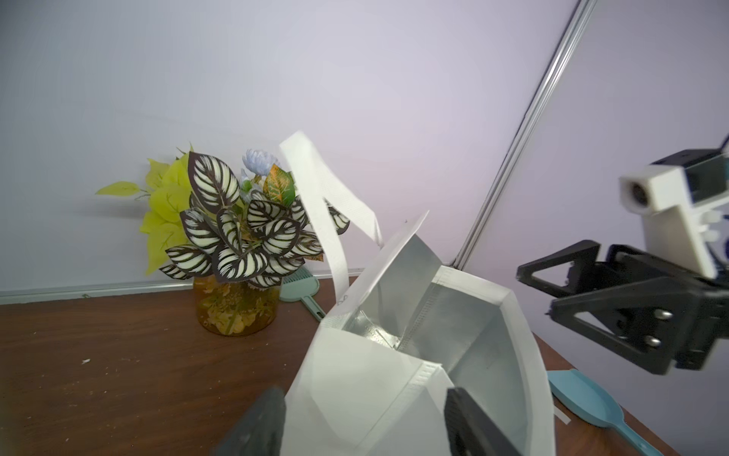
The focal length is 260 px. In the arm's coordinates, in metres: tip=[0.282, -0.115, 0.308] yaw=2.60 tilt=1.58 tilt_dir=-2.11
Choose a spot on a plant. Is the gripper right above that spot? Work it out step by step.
Plant: at (226, 228)
Spot straight below the gripper: below the picture
Error right in the picture ~ -0.139 m
Error up in the picture ~ 0.189 m
Picture right, in the arm's axes = (cos(yaw), sin(yaw)) = (cos(2.60), sin(2.60)) = (-0.857, 0.516)
Picture up, in the arm's axes = (-sin(yaw), cos(yaw)) = (-0.516, -0.857)
Move = error right * picture right + error up * picture up = -0.139 * (-0.857, 0.516) + 0.189 * (-0.516, -0.857) = (0.022, -0.234) m
New position = tip + move = (0.282, -0.115) + (0.022, -0.234) = (0.304, -0.349) m
Length of the move = sqrt(0.022**2 + (-0.234)**2) = 0.235 m
Lined up (within 0.02 m)? 0.235 >= 0.02, so no
